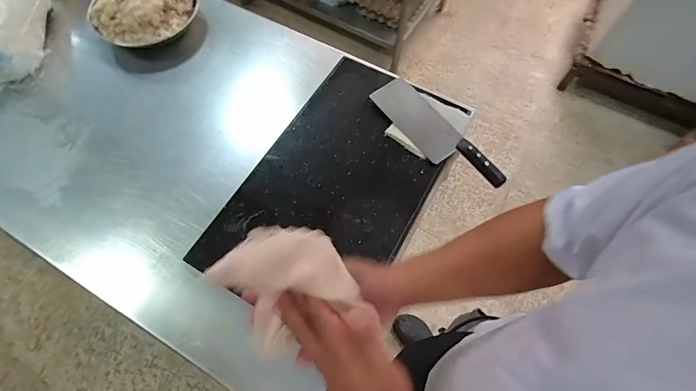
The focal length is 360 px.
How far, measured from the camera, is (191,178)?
0.718 m

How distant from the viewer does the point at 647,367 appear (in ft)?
0.650

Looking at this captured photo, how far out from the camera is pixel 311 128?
74.1 cm

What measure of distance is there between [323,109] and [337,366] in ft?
1.815

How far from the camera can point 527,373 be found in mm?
276

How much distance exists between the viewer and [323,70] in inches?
33.29

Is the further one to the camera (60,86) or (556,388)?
(60,86)

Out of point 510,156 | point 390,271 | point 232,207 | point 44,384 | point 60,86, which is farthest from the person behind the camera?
point 510,156

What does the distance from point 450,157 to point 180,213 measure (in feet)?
1.731

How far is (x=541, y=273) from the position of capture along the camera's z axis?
409mm

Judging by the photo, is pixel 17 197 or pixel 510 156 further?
pixel 510 156

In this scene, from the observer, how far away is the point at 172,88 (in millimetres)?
828

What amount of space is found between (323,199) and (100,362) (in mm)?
1278

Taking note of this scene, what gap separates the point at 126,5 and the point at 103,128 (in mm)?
286

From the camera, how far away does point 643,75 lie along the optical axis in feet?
5.537

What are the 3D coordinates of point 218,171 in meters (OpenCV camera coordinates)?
(-0.261, -0.049, 0.725)

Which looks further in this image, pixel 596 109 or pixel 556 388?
pixel 596 109

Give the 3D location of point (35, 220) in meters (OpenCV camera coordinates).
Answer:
(-0.579, 0.047, 0.670)

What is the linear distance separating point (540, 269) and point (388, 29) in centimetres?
166.7

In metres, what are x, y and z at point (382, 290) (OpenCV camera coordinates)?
(0.036, 0.100, 0.380)

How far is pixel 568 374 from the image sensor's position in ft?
0.787

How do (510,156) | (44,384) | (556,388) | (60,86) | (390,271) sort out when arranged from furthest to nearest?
(510,156) > (44,384) > (60,86) > (390,271) > (556,388)

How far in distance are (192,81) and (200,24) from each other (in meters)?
0.177
